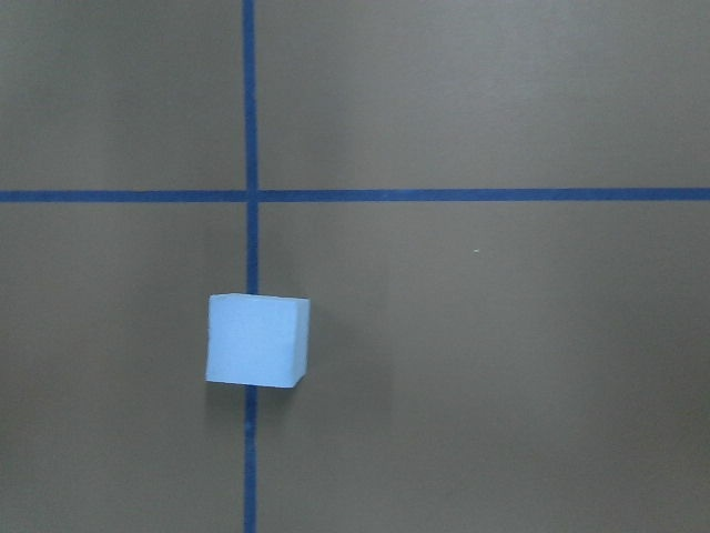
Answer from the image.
Please report the distance between the lens and pixel (165, 305). Tell me briefly.
Roughly 43.9cm.
In this picture, how far from the camera is pixel (343, 325)? Tell me briefly.
Estimated at 42.7cm.
What's the distance to pixel (241, 159) from the camera position? Tell me briefly.
43.2cm, roughly.
the depth at pixel (494, 44)? Answer in a sentence.
The camera is 42.1cm from pixel (494, 44).
Tell me the distance between the camera and pixel (529, 362). Answer in a sentence.
I'd estimate 41.4cm.
How far is pixel (221, 215) from where the picture was taken? Answer in a sentence.
Pixel (221, 215) sits about 43.5cm away.
